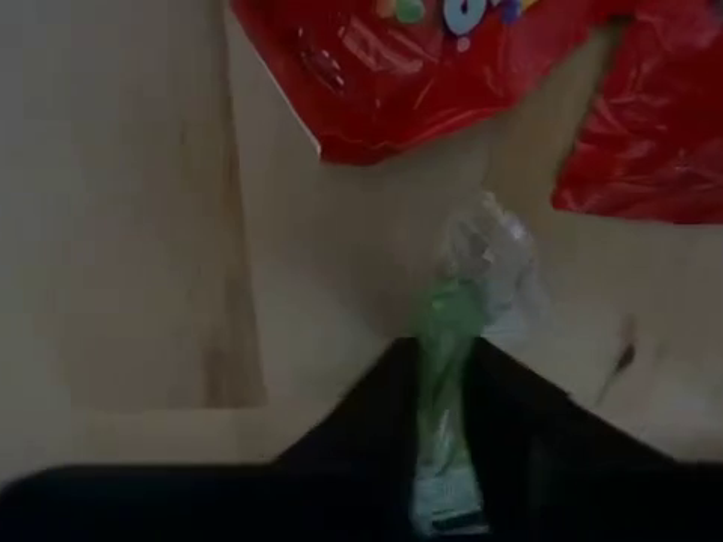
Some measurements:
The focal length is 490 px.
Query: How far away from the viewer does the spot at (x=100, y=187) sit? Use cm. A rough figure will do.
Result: 9 centimeters
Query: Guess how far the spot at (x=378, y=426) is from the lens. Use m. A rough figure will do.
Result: 0.07 meters
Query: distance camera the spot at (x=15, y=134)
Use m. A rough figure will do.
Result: 0.08 meters
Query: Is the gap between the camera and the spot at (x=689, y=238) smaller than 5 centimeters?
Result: No
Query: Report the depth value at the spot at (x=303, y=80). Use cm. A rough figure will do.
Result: 8 centimeters
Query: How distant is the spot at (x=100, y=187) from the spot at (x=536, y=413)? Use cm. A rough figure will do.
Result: 8 centimeters
